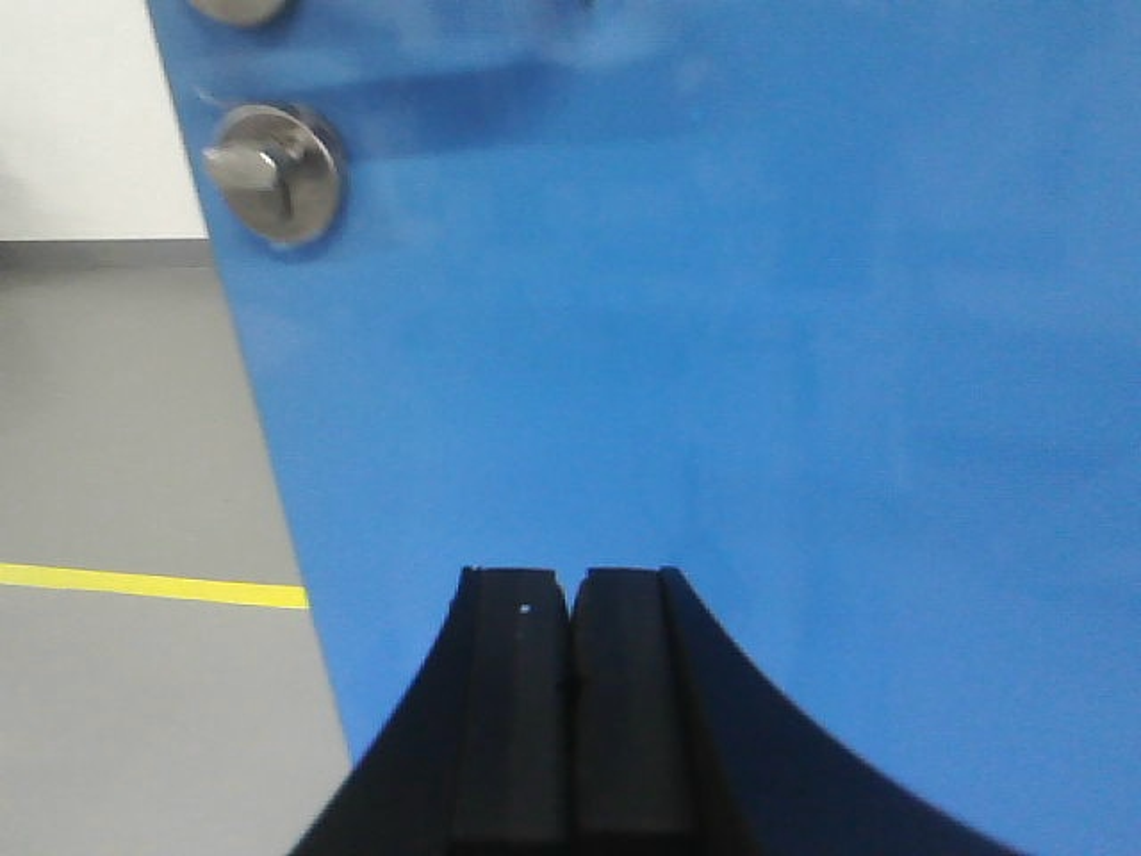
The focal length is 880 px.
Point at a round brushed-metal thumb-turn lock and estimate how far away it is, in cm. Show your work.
Position in the image: (275, 161)
Edge pixels: (273, 106), (273, 241)
Size in the image = 241 - 106 = 135 px
Physical size ≈ 5.1 cm
Depth = focal length · physical size / size in the image = 880 · 5.1 / 135 = 33.2 cm
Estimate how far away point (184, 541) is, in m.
1.813
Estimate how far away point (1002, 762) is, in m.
0.417
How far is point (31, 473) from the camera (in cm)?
210.4
